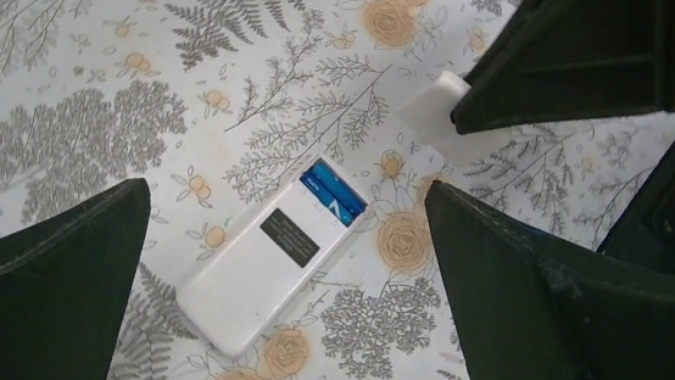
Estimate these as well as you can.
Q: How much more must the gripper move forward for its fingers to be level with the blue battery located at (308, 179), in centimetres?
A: 9.5cm
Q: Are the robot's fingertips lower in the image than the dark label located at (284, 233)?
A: no
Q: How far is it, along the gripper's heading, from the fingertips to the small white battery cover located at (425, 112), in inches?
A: 2.9in
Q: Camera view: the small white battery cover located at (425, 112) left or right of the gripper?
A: right
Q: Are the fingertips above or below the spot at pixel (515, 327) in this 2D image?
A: above
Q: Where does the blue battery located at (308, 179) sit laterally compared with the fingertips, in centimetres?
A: 1.1cm right
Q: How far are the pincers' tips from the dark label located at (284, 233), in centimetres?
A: 15.1cm
